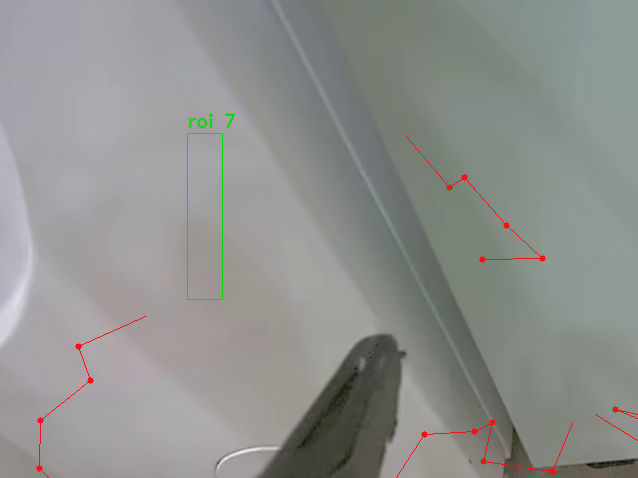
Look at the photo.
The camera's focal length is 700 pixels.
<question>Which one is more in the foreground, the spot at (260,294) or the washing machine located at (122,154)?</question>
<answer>The washing machine located at (122,154)</answer>
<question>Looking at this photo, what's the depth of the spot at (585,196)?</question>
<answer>About 24.3 cm</answer>
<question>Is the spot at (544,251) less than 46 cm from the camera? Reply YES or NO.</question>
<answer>YES</answer>
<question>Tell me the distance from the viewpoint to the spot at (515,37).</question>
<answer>About 20.6 cm</answer>
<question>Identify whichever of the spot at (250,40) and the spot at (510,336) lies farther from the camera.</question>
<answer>The spot at (510,336)</answer>
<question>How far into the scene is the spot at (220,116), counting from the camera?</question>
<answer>About 25.4 cm</answer>
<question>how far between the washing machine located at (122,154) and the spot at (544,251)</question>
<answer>About 16.0 cm</answer>
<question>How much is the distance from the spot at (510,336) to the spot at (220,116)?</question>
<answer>About 15.9 cm</answer>
